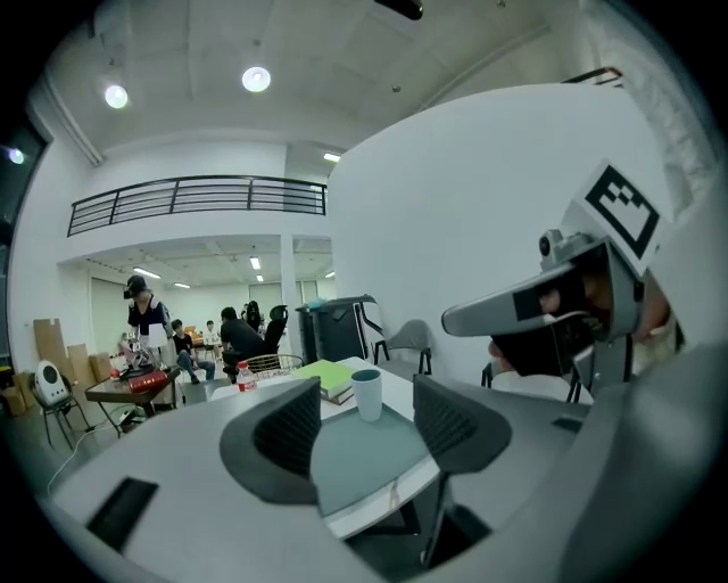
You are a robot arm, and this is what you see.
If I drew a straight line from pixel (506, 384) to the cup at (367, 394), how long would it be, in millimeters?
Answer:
952 mm
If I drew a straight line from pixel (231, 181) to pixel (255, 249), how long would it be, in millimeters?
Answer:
1641 mm
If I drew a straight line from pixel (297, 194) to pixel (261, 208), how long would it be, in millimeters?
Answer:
846 mm
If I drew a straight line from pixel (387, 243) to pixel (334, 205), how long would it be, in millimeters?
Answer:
1731 mm
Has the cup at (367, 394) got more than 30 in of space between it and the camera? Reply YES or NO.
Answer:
NO
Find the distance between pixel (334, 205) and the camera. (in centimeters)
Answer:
300.2 cm
